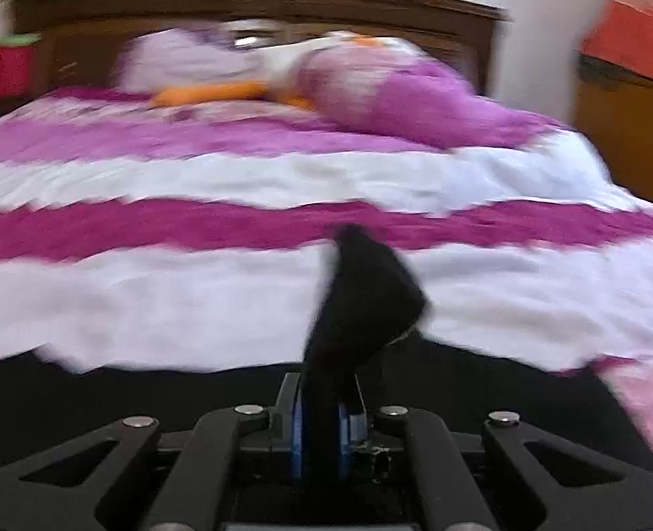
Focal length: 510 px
Along the camera's viewing axis, pixel (x=605, y=7) is 200.4 centimeters out.
Along the camera's viewing axis, pixel (x=180, y=491) is 7.0 centimeters out.
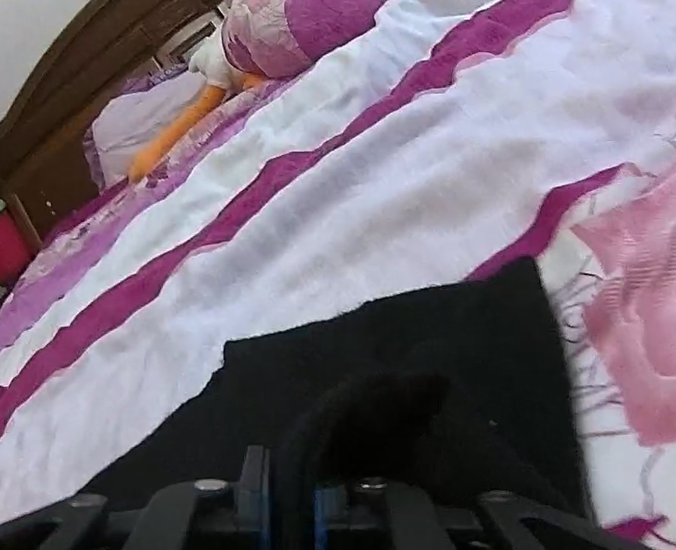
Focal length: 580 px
Along the camera's viewing axis, pixel (x=259, y=241) is 32.5 centimeters out.
Along the camera's viewing axis, pixel (x=75, y=302) is 65.1 centimeters out.
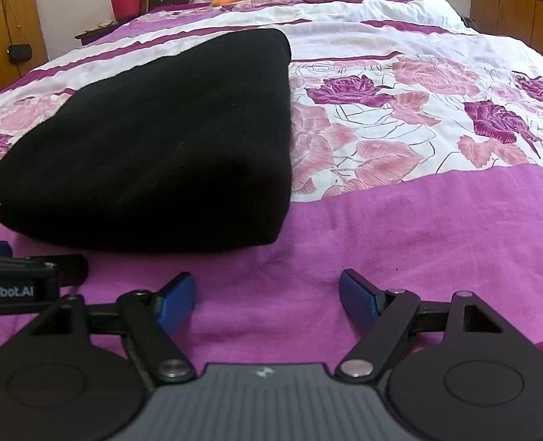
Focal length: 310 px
Along the camera's viewing axis, pixel (x=504, y=48) is 42.1 centimeters out.
Along the camera's viewing axis, pixel (x=499, y=269) is 12.7 centimeters out.
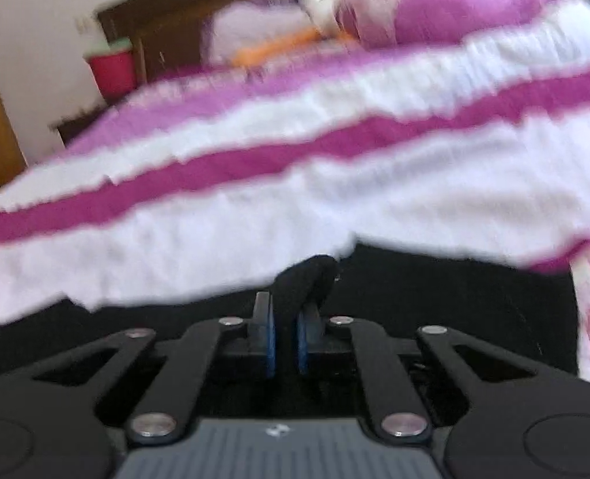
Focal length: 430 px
Along the camera's viewing axis, pixel (x=419, y=274) is 25.1 centimeters out.
Along the camera's viewing axis, pixel (x=473, y=56) is 56.6 centimeters out.
